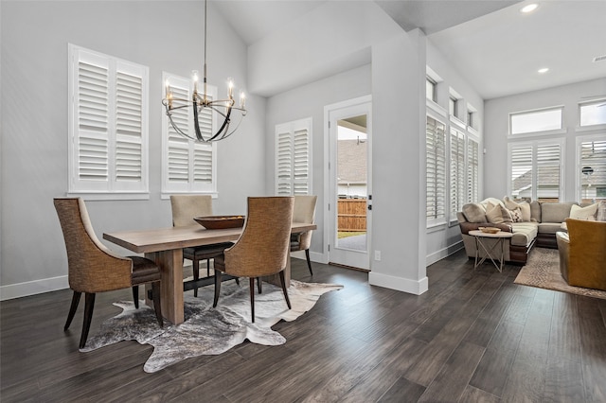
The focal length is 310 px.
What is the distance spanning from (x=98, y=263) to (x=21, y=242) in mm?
1808

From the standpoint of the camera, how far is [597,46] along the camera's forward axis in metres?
4.84

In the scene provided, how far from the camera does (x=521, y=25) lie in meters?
4.27

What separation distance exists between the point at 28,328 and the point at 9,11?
10.3 feet

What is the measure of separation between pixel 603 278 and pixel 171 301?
4406 millimetres

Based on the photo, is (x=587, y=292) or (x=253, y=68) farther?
(x=253, y=68)

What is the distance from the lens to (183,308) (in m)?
2.60

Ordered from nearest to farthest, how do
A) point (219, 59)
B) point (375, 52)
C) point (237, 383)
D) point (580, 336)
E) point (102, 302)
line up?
point (237, 383) → point (580, 336) → point (102, 302) → point (375, 52) → point (219, 59)

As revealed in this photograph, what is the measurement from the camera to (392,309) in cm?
288

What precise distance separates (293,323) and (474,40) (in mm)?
4867

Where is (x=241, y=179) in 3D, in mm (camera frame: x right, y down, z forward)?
(-1056, -385, 5320)

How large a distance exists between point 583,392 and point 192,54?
5.39m

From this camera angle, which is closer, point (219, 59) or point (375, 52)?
point (375, 52)

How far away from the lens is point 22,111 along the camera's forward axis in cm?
322

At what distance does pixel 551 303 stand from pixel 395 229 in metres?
1.63

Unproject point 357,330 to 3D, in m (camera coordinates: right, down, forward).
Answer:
(0.43, 1.02, 2.44)

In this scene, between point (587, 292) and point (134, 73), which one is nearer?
point (587, 292)

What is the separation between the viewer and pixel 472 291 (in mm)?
3406

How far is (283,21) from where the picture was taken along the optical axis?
4672 millimetres

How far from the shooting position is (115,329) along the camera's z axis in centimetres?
243

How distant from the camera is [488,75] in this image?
5.97 meters

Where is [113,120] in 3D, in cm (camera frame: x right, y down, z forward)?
(-236, -101, 382)

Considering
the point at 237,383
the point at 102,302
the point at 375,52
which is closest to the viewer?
the point at 237,383
